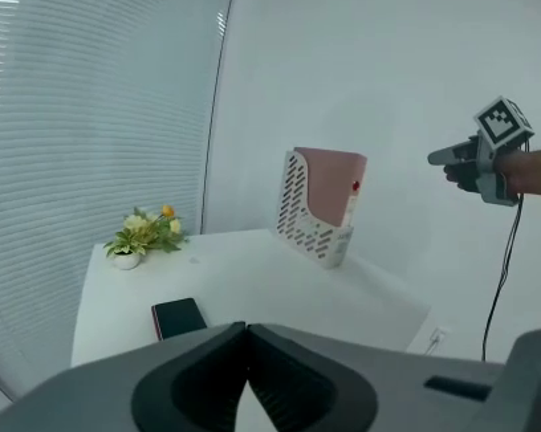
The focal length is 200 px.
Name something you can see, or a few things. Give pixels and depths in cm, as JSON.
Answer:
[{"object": "folder", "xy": [332, 175], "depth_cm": 57.3}]

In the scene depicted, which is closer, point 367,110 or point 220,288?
point 220,288

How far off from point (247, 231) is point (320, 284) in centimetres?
34.5

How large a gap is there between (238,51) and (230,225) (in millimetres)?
912

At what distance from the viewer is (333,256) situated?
23.40 inches

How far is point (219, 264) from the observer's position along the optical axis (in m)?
0.486

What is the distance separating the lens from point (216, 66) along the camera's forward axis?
2.627ft

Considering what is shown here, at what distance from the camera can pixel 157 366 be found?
5.2 cm

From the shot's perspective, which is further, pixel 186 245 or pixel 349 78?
pixel 349 78

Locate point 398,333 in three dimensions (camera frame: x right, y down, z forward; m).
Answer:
(0.280, 0.245, 0.355)

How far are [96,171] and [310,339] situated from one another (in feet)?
2.381

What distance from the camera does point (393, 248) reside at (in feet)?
2.334

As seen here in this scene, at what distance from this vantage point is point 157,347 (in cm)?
6.6

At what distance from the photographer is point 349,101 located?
2.448 ft

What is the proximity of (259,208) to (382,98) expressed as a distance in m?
0.708

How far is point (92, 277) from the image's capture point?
31.1 centimetres

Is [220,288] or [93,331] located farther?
[220,288]

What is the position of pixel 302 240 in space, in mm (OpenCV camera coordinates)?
(109, 81, 663)
